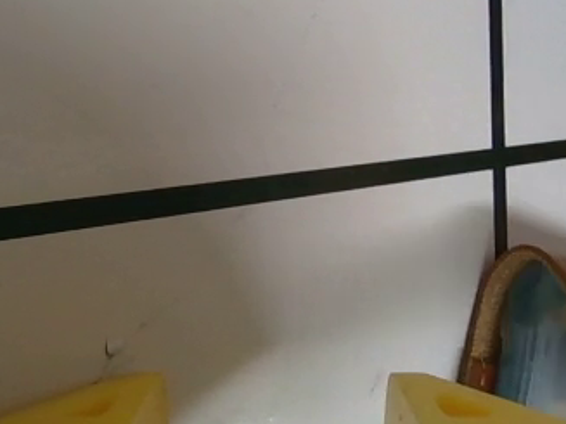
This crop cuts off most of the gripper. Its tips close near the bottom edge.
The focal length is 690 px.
Query: The bluish card at (561, 341): still ahead of the fingertips after they advance 10 mm in the direction they face?
Result: Yep.
Query: do i go right to grab the bluish card at (561, 341)?
Result: Yep.
